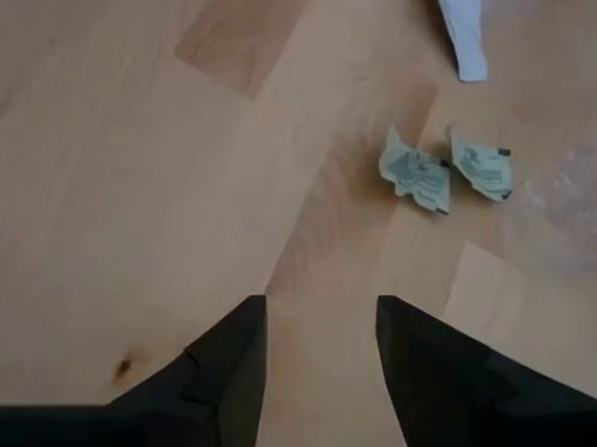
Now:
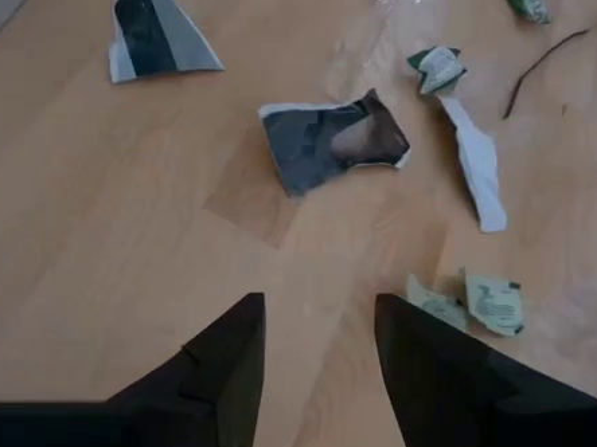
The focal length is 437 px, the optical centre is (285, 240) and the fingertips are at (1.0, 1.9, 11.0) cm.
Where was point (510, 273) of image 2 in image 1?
[499, 136]
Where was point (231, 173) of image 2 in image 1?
[205, 21]
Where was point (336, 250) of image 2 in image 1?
[316, 105]
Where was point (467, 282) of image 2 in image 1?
[453, 143]
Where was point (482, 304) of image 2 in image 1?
[467, 164]
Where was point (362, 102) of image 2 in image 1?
out of view
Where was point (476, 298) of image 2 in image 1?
[462, 157]
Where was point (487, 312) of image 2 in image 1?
[473, 173]
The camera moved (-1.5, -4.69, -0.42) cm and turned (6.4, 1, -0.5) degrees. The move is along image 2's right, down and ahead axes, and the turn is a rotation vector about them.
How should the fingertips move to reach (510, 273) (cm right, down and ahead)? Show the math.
Match in image 1: (499, 136)
Lens distortion: small
Without the rotation = (499, 136) rotated by (-6.4, -1, 0.5) degrees = (486, 189)
Parallax in y = 189 − 273 = -84 px
Pixels from centre = 189 − 240 = -51 px
Depth = (focal length × move down − pixels from centre × move ahead) ÷ parallax = (437 × (-4.69) − (-51) × (-0.42)) ÷ (-84) = (-2049.53 − 21.42) ÷ (-84) = -2070.95 ÷ (-84) = 24.7 cm
Right of the camera = (x − centre x) × depth ÷ focal length = (510 − 285) × 24.7 ÷ 437 = 12.7 cm
Down from the camera = (y − centre y) × depth ÷ focal length = (273 − 240) × 24.7 ÷ 437 = 1.9 cm
Offset = (right, down, depth) − fingertips = (12.7, 1.9, 24.7) − (1.0, 1.9, 11.0) = (11.7, 0.0, 13.7) cm
If I closed now, would that point be between the fingertips? no
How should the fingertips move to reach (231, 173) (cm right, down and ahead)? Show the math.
Match in image 1: (205, 21)
Lens distortion: small
Without the rotation = (205, 21) rotated by (-6.4, -1, 0.5) degrees = (203, 78)
Parallax in y = 78 − 173 = -95 px
Pixels from centre = 78 − 240 = -162 px
Depth = (focal length × move down − pixels from centre × move ahead) ÷ parallax = (437 × (-4.69) − (-162) × (-0.42)) ÷ (-95) = (-2049.53 − 68.04) ÷ (-95) = -2117.57 ÷ (-95) = 22.3 cm
Right of the camera = (x − centre x) × depth ÷ focal length = (231 − 285) × 22.3 ÷ 437 = -2.8 cm
Down from the camera = (y − centre y) × depth ÷ focal length = (173 − 240) × 22.3 ÷ 437 = -3.4 cm
Offset = (right, down, depth) − fingertips = (-2.8, -3.4, 22.3) − (1.0, 1.9, 11.0) = (-3.8, -5.3, 11.3) cm
If I closed now, would that point be between the fingertips? no
